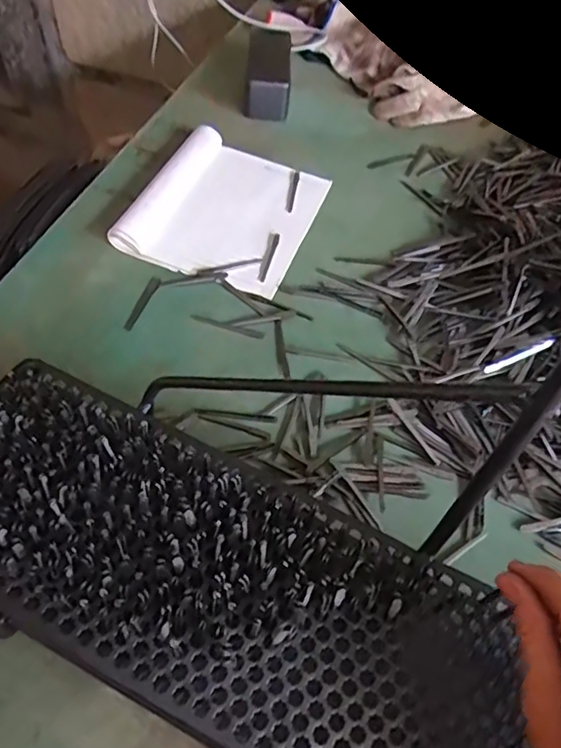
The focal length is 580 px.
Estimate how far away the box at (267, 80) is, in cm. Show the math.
Edge pixels: (272, 31), (266, 121)
True size ≈ 11.2 cm
Size in the image = sqrt((272 - 266)^2 + (121 - 31)^2) = 90 px
Depth = focal length * true size / size in the image = 580 * 11.2 / 90 = 72.2 cm
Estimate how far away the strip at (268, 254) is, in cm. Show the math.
Edge pixels: (275, 233), (260, 282)
True size ≈ 5.1 cm
Size in the image = sqrt((275 - 260)^2 + (282 - 233)^2) = 51 px
Depth = focal length * true size / size in the image = 580 * 5.1 / 51 = 58.0 cm
